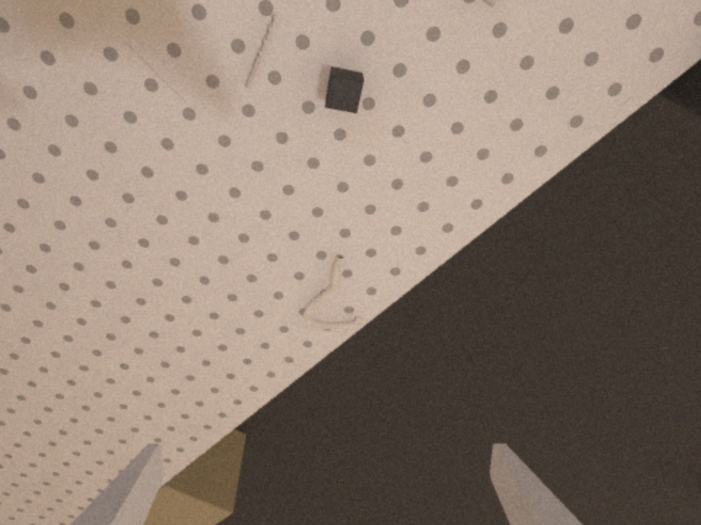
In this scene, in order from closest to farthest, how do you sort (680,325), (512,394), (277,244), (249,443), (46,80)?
(46,80) → (277,244) → (680,325) → (512,394) → (249,443)

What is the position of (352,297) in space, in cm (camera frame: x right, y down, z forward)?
(0.2, 3.5, 48.3)

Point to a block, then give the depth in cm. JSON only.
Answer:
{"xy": [343, 90], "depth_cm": 34.2}

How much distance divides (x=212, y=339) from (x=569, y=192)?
120.4cm

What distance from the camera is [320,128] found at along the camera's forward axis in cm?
38.2

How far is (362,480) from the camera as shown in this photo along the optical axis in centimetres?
224.4

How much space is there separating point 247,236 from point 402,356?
1.412 meters

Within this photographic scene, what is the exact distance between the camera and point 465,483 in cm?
228.1

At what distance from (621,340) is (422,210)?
1631mm

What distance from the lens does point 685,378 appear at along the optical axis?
1881mm

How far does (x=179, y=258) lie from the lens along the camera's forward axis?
449mm

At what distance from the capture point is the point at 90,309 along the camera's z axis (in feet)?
1.584

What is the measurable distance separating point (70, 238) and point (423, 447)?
1.951 metres

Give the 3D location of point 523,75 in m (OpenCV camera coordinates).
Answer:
(0.127, -0.138, 0.364)

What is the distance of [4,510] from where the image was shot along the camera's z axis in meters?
0.706

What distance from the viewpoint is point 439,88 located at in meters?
0.367

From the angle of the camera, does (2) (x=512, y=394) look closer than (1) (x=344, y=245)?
No

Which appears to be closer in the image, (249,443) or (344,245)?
(344,245)
